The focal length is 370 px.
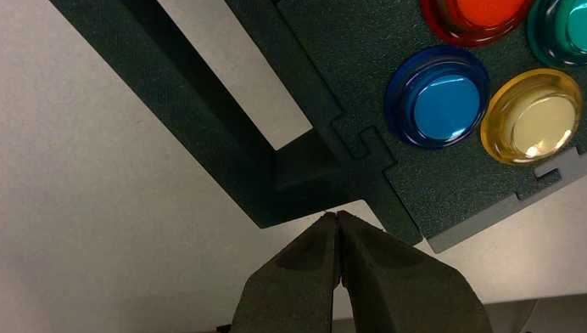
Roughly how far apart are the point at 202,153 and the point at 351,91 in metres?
0.05

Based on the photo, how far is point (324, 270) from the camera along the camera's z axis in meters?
0.09

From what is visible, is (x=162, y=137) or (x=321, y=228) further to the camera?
(x=162, y=137)

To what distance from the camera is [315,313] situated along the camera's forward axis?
71 millimetres

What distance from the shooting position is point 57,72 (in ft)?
0.64

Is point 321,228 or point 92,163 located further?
point 92,163

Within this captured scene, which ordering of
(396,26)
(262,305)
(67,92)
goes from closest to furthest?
(262,305), (396,26), (67,92)

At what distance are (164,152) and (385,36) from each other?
0.520 feet

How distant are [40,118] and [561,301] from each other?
1.981 feet

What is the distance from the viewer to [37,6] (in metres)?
0.18

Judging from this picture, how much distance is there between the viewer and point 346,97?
10.7 cm

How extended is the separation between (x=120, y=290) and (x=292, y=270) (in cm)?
22.6

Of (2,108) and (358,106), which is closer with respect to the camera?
(358,106)

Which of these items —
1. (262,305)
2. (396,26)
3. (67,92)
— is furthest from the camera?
(67,92)

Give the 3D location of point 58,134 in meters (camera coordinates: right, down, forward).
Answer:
(-0.131, -0.018, 0.211)

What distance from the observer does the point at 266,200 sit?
125 mm

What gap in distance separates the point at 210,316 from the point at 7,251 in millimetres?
141

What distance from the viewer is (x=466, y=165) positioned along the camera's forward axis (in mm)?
121

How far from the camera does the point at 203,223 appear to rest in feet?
0.80

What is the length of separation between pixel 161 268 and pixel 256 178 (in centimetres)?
17.3

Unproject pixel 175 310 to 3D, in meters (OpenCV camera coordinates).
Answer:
(-0.088, 0.107, 0.279)

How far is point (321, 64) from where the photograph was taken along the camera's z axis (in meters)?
0.10

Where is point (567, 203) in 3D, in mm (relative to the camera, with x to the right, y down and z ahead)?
(192, 26, 246)
